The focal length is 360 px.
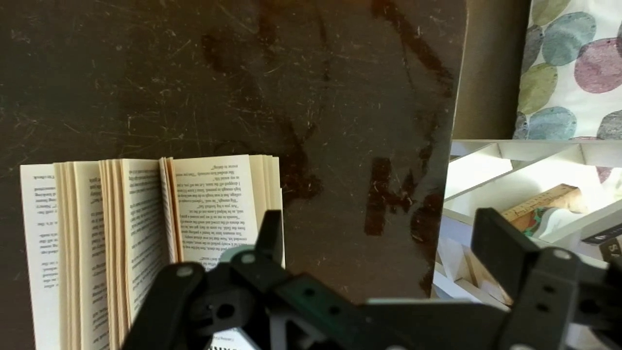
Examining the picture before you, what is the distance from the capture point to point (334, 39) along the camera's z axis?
14.42 inches

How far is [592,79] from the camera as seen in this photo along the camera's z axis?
0.893m

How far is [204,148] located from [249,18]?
0.136 metres

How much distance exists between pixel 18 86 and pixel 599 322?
0.439 meters

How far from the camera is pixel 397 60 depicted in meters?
0.378

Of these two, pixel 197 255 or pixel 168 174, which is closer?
pixel 168 174

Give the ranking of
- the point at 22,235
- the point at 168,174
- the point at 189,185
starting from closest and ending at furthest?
the point at 168,174
the point at 189,185
the point at 22,235

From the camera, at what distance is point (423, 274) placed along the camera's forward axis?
1.296 ft

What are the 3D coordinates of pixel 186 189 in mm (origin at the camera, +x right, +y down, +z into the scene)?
(-105, 10, 297)

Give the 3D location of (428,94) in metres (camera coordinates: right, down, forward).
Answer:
(0.124, -0.090, 0.385)

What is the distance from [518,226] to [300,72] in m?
0.447

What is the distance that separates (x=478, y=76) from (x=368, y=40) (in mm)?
901

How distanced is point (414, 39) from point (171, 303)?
0.368m

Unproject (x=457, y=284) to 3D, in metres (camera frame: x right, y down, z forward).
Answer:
(0.241, 0.178, 0.594)

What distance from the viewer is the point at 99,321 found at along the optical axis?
9.46 inches

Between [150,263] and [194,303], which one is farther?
[150,263]

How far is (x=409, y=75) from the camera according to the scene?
14.97 inches

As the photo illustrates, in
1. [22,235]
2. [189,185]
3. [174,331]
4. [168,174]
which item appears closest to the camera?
[174,331]

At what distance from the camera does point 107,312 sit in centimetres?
24.5

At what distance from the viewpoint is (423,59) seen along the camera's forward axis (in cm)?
38.2

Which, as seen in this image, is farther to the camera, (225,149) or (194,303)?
(225,149)

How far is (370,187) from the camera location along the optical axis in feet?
1.246

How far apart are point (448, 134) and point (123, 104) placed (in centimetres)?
33.3
